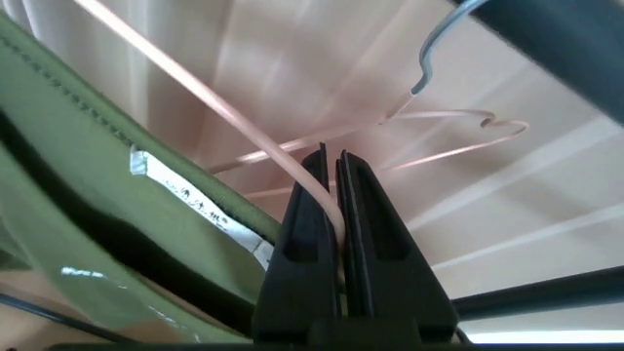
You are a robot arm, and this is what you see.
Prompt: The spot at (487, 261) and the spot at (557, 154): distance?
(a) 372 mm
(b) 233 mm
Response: a

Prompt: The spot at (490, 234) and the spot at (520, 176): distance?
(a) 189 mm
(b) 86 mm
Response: a

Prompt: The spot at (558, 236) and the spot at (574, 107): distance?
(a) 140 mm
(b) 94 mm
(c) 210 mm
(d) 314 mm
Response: d

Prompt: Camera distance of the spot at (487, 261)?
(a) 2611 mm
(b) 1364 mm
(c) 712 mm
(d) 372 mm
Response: c

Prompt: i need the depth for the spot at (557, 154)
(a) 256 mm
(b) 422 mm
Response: b

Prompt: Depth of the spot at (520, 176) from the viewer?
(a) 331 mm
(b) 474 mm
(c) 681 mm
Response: b

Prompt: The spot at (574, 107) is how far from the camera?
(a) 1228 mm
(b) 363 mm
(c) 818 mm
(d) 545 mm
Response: b

